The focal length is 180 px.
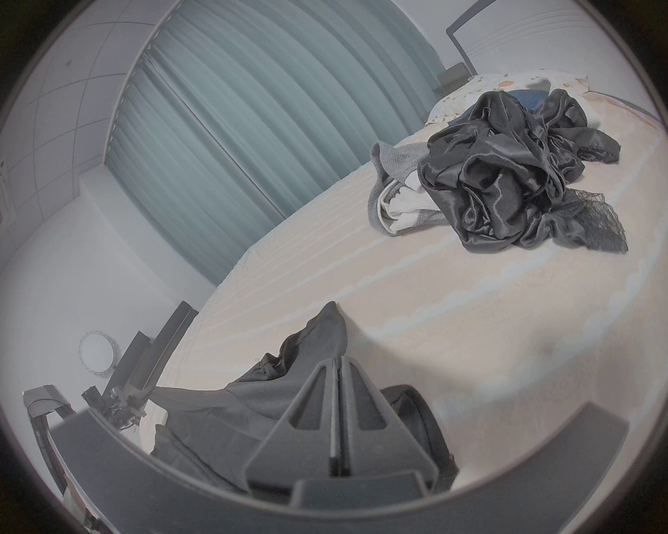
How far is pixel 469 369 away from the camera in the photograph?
0.092 metres

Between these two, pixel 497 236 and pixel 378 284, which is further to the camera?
pixel 378 284

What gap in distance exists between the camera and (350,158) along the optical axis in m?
1.172

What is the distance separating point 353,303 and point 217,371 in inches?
12.58

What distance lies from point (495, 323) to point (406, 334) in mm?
71

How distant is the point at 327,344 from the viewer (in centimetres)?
17.4

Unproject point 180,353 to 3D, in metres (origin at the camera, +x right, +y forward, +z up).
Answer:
(-0.675, 0.594, -0.378)

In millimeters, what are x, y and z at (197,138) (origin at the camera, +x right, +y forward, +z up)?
(-1146, 1075, 1085)

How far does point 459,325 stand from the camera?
4.61 inches

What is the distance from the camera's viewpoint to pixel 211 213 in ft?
5.025

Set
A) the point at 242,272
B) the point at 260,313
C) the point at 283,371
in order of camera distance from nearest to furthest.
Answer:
the point at 283,371
the point at 260,313
the point at 242,272

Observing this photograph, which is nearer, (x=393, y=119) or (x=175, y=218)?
(x=393, y=119)

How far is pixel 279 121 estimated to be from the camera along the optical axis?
103.8 centimetres

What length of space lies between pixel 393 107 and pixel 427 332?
1.411m

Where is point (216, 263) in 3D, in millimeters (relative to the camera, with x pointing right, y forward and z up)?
(-1436, 1969, 53)

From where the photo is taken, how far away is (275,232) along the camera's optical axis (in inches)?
40.69

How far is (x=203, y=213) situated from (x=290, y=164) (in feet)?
3.456

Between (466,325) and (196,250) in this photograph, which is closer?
(466,325)

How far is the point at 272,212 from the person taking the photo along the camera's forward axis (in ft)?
4.874

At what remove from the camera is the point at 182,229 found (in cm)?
166.2

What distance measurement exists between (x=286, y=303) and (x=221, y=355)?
0.207m

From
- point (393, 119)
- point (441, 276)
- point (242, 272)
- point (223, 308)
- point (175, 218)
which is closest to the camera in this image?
point (441, 276)

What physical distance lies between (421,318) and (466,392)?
70 mm
